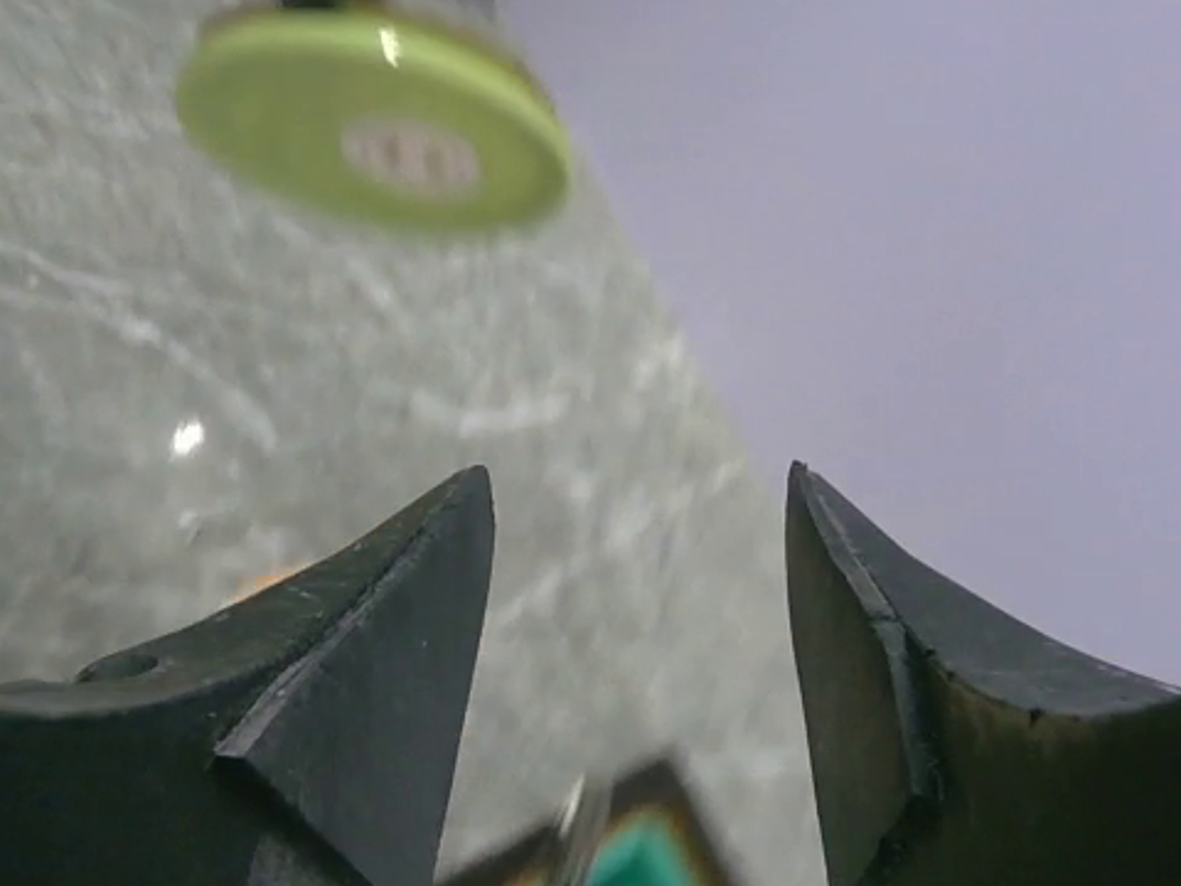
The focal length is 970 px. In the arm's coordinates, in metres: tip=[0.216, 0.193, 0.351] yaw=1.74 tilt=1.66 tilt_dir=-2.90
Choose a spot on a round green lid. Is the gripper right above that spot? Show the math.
Round green lid: pixel (372, 114)
Going straight down, the gripper lands: below the image
Gap right in the image ≈ -0.052 m
Gap up in the image ≈ 0.130 m
Image right, in the arm's axes = (cos(yaw), sin(yaw)) = (cos(1.74), sin(1.74)) = (-0.168, 0.986)
Image up, in the arm's axes = (-sin(yaw), cos(yaw)) = (-0.986, -0.168)
Move = gap right · image right + gap up · image up = -0.052 · (-0.168, 0.986) + 0.130 · (-0.986, -0.168) = (-0.119, -0.073) m
Goal = tip + move = (0.216, 0.193) + (-0.119, -0.073) = (0.097, 0.120) m
Length of the move = √((-0.119)² + (-0.073)²) = 0.140 m
Lined up (within 0.02 m)? 0.140 ≥ 0.02, so no
